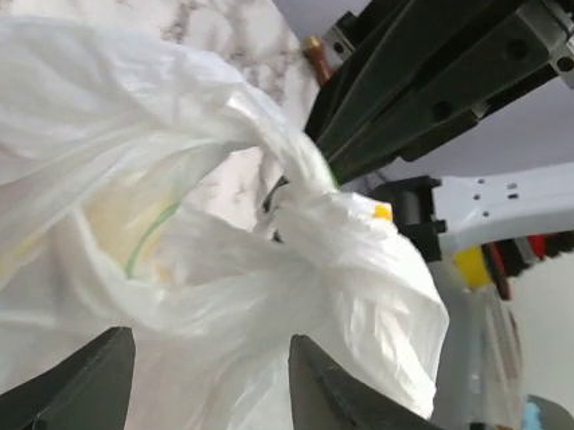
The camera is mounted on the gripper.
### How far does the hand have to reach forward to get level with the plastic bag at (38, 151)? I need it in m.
roughly 0.073 meters

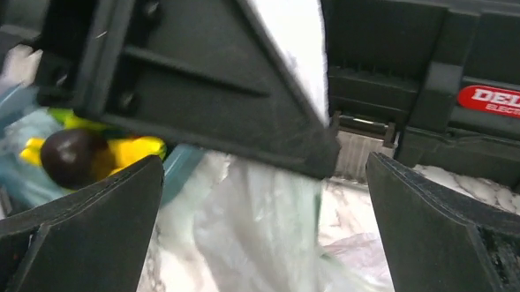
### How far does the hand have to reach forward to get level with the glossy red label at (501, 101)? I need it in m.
roughly 0.093 meters

